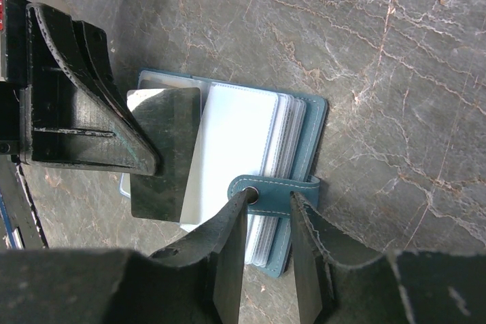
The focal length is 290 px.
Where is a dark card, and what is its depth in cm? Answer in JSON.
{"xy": [162, 153], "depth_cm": 19.1}
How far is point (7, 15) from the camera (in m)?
0.169
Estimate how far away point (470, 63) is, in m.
0.125
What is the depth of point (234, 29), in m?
0.188
